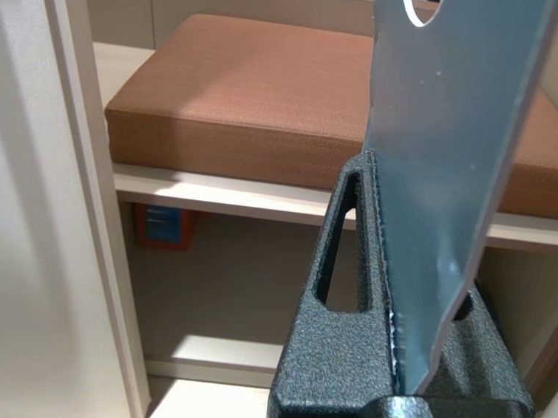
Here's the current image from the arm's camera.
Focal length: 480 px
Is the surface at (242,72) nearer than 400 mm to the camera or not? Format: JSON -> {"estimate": false}
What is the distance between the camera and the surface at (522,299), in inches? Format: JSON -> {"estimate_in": 31.6}
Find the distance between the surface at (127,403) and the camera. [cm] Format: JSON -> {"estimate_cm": 76.8}
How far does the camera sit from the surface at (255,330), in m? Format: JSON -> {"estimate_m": 0.898}
